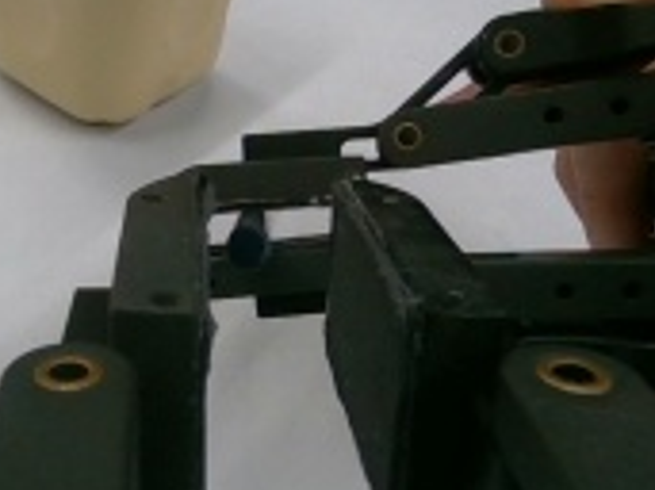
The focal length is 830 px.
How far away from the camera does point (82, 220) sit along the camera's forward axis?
285 millimetres

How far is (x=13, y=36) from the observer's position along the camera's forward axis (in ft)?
0.988

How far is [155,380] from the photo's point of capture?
0.078 meters

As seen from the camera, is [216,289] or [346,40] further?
[346,40]

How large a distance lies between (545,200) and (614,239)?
0.180 m

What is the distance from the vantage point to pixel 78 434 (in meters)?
0.063

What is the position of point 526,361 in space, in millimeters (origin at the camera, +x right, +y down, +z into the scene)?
(17, 10, 78)

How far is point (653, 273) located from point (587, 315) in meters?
0.012

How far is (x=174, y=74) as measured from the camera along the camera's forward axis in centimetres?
32.5

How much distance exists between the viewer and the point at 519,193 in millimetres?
358

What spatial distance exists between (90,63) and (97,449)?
10.06 inches

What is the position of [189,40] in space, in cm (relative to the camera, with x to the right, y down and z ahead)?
(-5.4, -8.0, 31.8)

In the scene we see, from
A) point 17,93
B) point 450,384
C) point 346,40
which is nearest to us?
point 450,384

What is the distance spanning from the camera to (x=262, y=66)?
1.242 feet

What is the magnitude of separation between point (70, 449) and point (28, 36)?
270 millimetres

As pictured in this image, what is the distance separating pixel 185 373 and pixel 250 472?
0.167 meters

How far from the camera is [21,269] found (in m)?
0.263

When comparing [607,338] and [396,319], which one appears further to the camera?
[607,338]

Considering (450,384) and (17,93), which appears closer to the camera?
(450,384)

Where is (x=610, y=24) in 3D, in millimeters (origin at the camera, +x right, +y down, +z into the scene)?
(44, -35, 141)

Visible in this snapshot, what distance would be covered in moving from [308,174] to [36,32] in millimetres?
190

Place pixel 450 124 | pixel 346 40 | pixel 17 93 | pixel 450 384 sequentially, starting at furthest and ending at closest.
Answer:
pixel 346 40, pixel 17 93, pixel 450 124, pixel 450 384

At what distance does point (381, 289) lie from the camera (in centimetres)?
8.7
